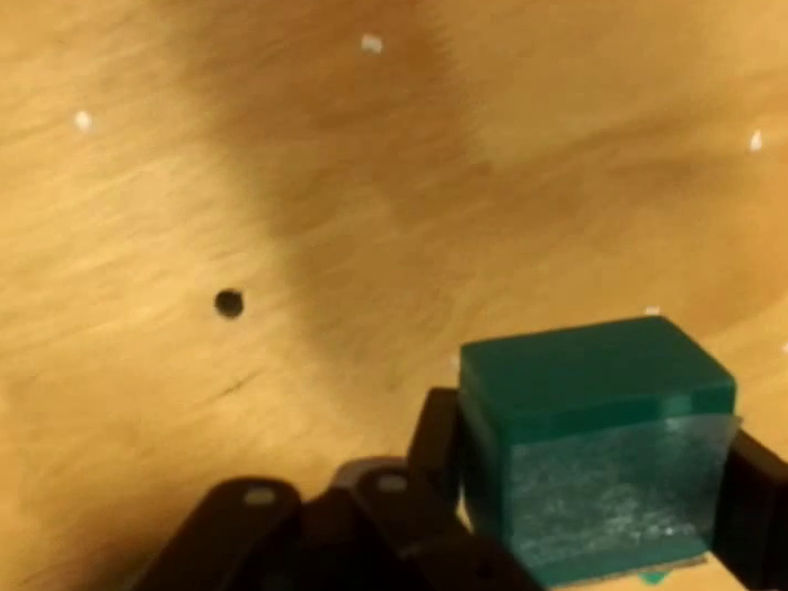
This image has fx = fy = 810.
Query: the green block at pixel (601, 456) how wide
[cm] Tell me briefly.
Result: Roughly 4.4 cm.
